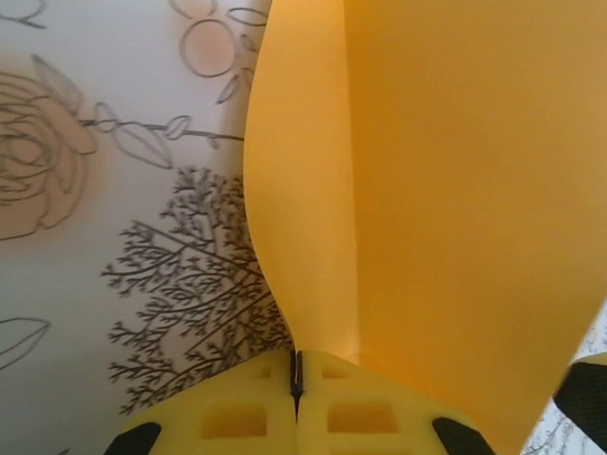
The estimated depth of the point at [16, 9] from the camera is 64 mm.
Checking the point at [118, 57] against the point at [401, 117], the farther from the camera turns out to be the point at [401, 117].
The segment joining the point at [16, 9] and the point at [118, 57] has a length of 16 mm.
The photo places the point at [556, 88] at a depth of 83 mm.
